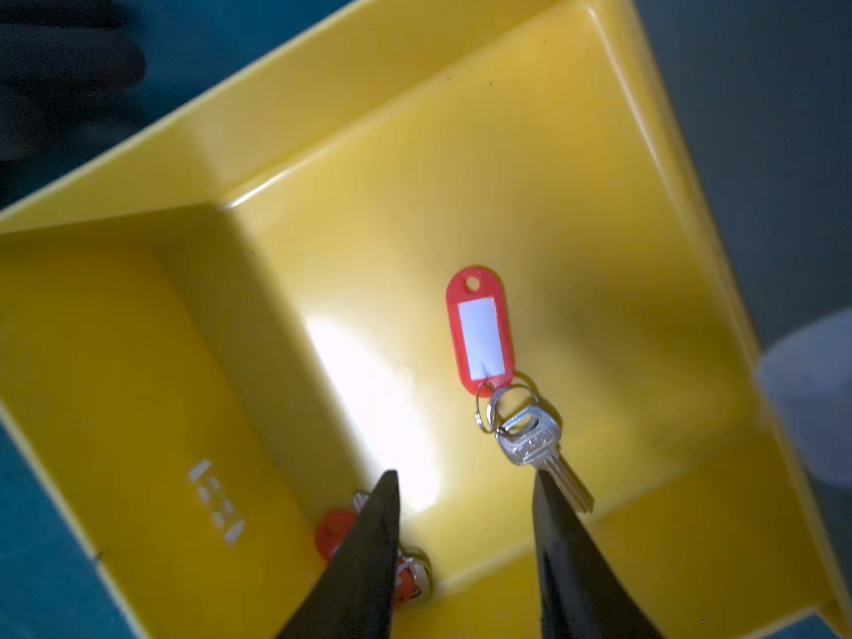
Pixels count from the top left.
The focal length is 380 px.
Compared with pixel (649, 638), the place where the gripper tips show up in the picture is higher.
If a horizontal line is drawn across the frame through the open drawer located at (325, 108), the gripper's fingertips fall below it.
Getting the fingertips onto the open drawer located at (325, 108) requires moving 43 mm left, 82 mm up and 72 mm forward.
